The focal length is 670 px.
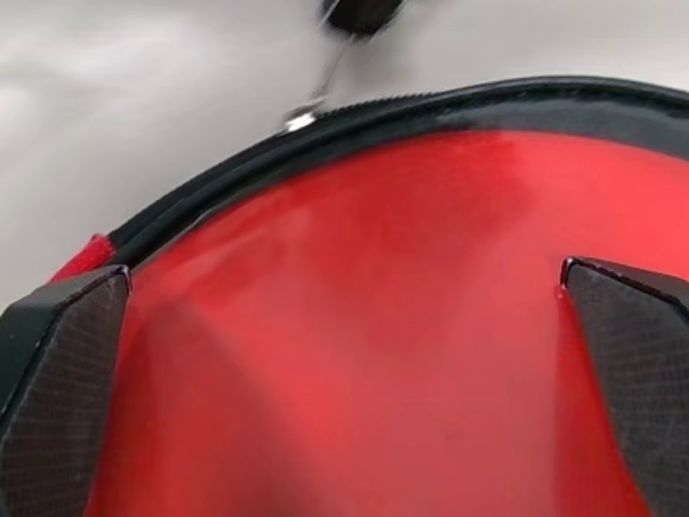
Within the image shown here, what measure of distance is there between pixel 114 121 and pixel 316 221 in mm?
71

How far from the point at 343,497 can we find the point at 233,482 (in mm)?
15

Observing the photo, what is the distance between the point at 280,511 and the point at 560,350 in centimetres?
4.8

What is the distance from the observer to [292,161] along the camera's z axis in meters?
0.123

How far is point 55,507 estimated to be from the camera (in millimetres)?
70

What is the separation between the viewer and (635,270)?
0.096m

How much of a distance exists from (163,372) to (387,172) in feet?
0.173

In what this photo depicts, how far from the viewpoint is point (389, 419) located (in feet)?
0.325

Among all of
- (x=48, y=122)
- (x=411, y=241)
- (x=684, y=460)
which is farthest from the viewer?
(x=48, y=122)

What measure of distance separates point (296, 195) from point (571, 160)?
50mm

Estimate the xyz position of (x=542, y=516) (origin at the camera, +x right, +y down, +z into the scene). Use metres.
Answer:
(0.026, 0.034, 0.092)

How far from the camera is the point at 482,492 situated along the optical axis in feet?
0.307

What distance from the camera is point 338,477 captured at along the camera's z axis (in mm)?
94

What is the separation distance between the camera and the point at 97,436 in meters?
0.086

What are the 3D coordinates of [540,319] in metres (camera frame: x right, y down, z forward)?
(0.030, 0.009, 0.108)

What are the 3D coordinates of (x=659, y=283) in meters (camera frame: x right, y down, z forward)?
(0.038, 0.003, 0.087)

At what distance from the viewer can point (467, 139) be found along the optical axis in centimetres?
12.7

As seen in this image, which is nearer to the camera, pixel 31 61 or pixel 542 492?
pixel 542 492

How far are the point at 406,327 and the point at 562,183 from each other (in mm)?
40

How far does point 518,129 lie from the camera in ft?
0.431

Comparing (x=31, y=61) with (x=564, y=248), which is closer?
(x=564, y=248)

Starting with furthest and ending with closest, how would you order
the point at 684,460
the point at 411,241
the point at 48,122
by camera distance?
1. the point at 48,122
2. the point at 411,241
3. the point at 684,460

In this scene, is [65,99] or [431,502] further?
[65,99]
